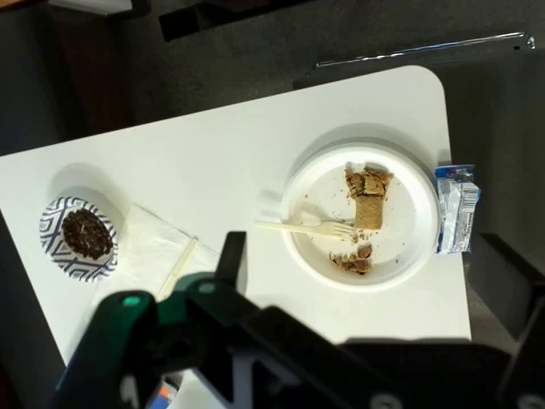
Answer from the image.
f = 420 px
shallower of the point at 242,318 and the point at 430,97 = point at 242,318
range to the point at 180,121 (centimetres) = 62.8
farther-by the point at 495,153 vs the point at 242,367 (centimetres) = 71.0
the point at 104,376 z distance from camera (centimetres) = 8.3
range to the point at 478,204 (centimetres) = 84.6
direct distance the point at 478,204–the point at 495,153 (centimetres) = 10.9
the point at 180,121–the point at 104,376 distance (centimetres) = 57.7
